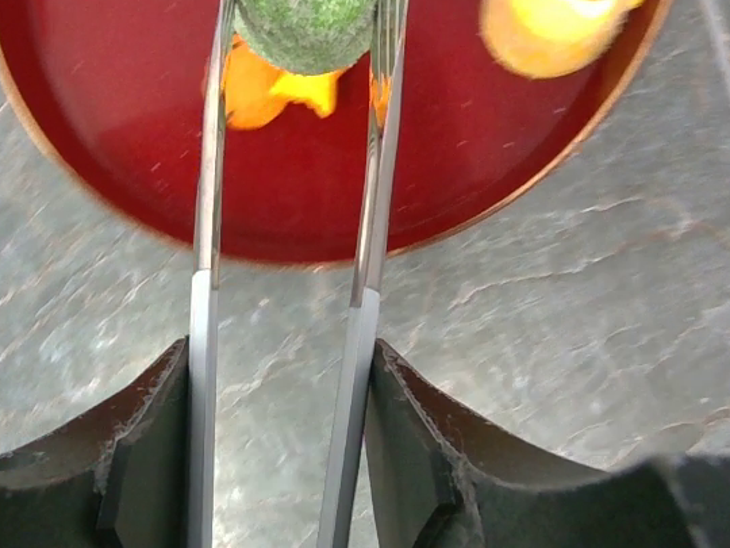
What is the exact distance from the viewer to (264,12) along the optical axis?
0.170 metres

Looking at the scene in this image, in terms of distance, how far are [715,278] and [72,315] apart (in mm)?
293

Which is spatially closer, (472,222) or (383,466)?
(383,466)

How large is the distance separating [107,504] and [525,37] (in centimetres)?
23.2

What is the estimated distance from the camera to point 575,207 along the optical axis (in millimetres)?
265

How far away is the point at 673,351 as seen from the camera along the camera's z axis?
0.264 meters

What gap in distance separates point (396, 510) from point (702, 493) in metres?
0.077

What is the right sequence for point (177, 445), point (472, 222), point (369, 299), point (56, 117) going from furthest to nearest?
point (56, 117), point (472, 222), point (369, 299), point (177, 445)

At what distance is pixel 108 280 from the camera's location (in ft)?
0.905

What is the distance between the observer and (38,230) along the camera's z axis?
27.8 cm

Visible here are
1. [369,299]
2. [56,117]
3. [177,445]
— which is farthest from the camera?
[56,117]

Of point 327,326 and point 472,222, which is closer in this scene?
point 472,222

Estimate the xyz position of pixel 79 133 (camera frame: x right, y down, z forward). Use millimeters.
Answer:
(-138, -68, 267)

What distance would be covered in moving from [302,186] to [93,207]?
0.348 ft

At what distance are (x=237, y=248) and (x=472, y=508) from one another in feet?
0.679

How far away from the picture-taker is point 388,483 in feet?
0.375

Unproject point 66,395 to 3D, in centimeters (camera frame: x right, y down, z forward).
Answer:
(-15.1, 6.2, 27.7)

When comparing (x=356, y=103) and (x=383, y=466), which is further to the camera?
(x=356, y=103)

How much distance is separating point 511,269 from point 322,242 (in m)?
0.084

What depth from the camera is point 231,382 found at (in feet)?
0.896

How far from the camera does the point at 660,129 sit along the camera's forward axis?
26.4 cm

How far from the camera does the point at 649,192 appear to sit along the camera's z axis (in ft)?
0.866

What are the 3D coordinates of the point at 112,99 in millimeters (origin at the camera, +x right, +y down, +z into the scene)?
(-122, -85, 271)
